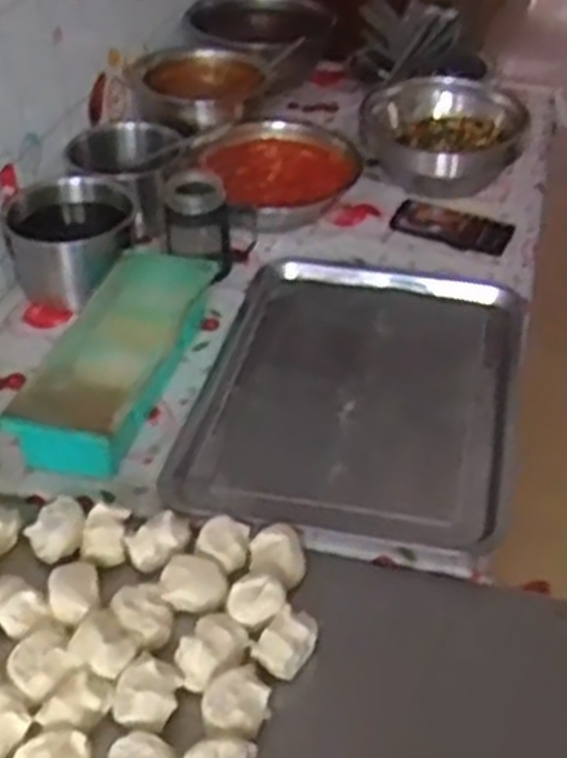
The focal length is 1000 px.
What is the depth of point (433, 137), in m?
1.461
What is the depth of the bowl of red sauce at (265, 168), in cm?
144.2
